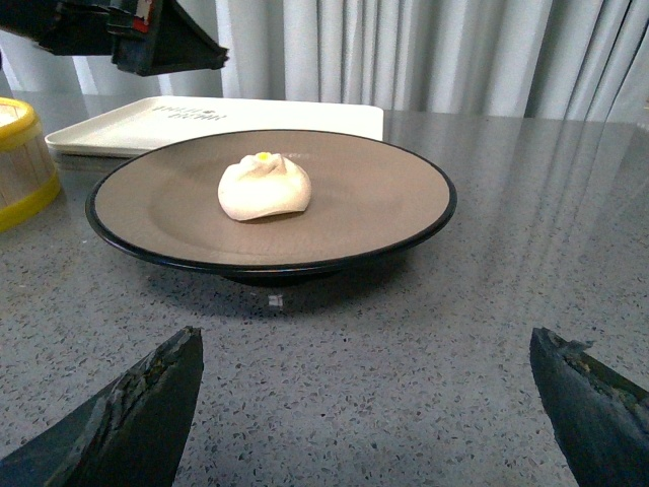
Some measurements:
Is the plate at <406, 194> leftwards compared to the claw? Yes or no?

No

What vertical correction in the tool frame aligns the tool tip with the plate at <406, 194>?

You'd move 3.6cm down.

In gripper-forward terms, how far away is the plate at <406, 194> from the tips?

18.1cm from the fingertips.

